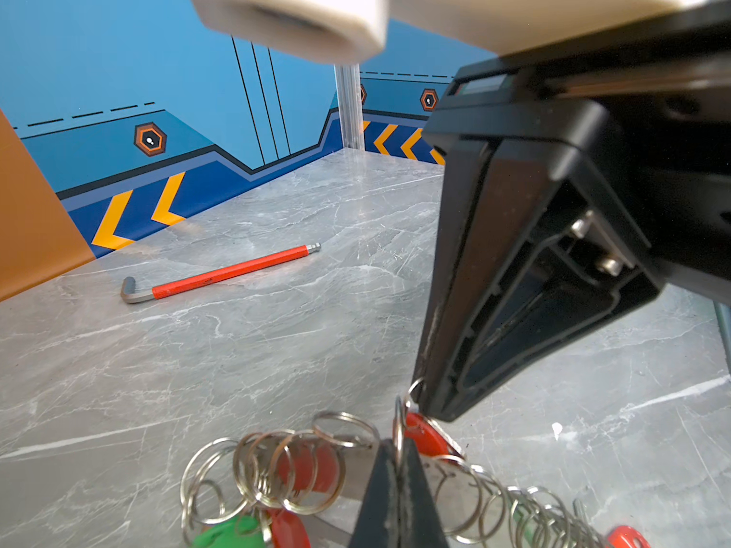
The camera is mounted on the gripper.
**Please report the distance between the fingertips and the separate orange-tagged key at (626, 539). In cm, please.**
Approx. 18.6 centimetres.

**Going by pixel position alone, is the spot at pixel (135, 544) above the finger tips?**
No.

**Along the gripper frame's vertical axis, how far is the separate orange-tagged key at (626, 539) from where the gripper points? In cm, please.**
Down 12.4 centimetres.

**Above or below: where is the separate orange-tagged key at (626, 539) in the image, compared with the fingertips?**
Below.

